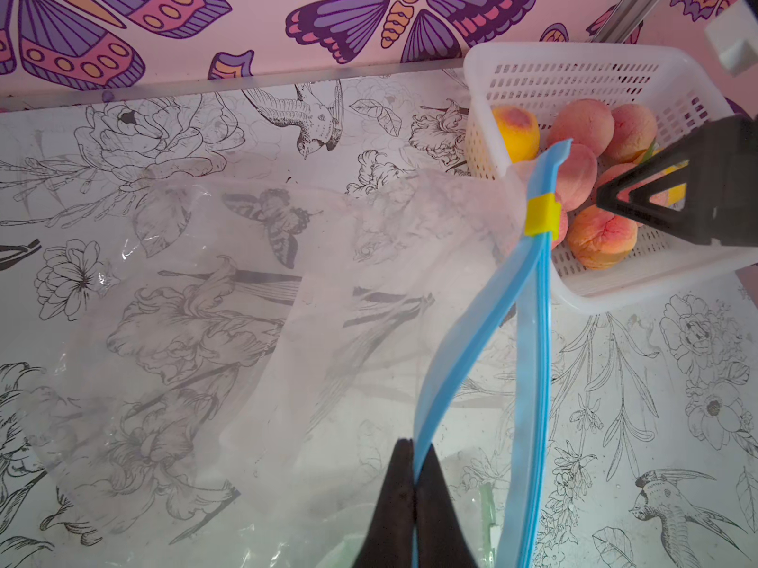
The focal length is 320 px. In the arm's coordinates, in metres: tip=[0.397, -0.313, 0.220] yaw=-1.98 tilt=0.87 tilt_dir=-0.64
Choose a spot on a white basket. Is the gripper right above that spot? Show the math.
White basket: pixel (530, 75)
Going straight down, the gripper lands at: (354, 427)
Gap right in the image ≈ 0.155 m
Gap up in the image ≈ 0.324 m
Image right, in the arm's axes = (cos(yaw), sin(yaw)) = (cos(-1.98), sin(-1.98)) = (-0.398, -0.917)
Image up, in the arm's axes = (-sin(yaw), cos(yaw)) = (0.917, -0.398)
Move = gap right · image right + gap up · image up = 0.155 · (-0.398, -0.917) + 0.324 · (0.917, -0.398) = (0.235, -0.271) m
New position = tip + move = (0.397, -0.313) + (0.235, -0.271) = (0.632, -0.584) m
Distance to move = √(0.235² + (-0.271)²) = 0.359 m
Lined up (within 0.02 m)? 0.359 ≥ 0.02, so no
